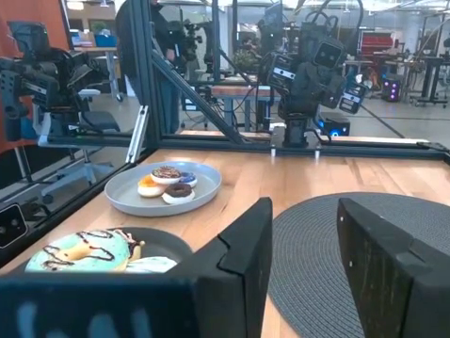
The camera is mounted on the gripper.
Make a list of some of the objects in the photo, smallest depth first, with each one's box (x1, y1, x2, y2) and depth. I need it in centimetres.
- mint green frosted donut: [25, 230, 138, 272], 28.4 cm
- dark gray plate: [12, 227, 192, 273], 38.1 cm
- small donut: [162, 183, 195, 205], 49.1 cm
- small donut: [137, 175, 166, 198], 50.6 cm
- small donut: [152, 166, 181, 185], 51.2 cm
- light gray plate: [104, 162, 222, 217], 52.1 cm
- small donut: [178, 172, 198, 188], 54.3 cm

